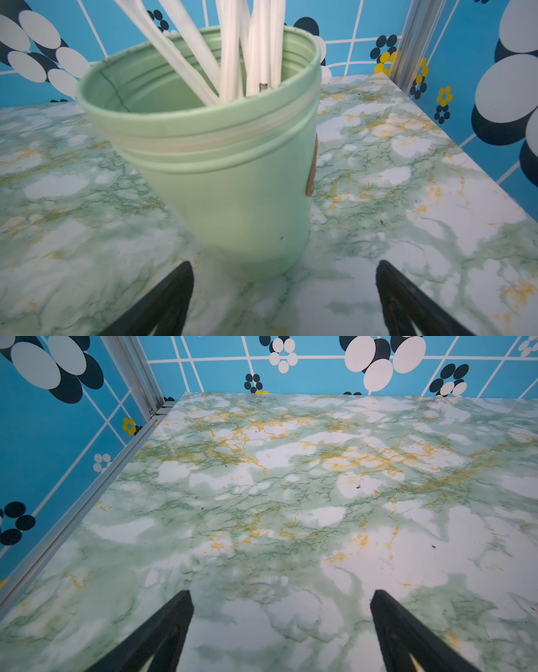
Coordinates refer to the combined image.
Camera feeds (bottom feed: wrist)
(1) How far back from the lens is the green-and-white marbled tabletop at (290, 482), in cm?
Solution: Close to 24.3 cm.
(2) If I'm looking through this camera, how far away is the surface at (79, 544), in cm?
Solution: It's roughly 19.1 cm from the lens.
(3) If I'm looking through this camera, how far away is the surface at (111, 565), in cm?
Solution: Its depth is about 17.7 cm.
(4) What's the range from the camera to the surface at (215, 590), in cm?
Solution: It's roughly 16.4 cm from the lens.
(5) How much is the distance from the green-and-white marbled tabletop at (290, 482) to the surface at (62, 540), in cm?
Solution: I get 26.3 cm.
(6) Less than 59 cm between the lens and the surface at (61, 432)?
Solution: yes
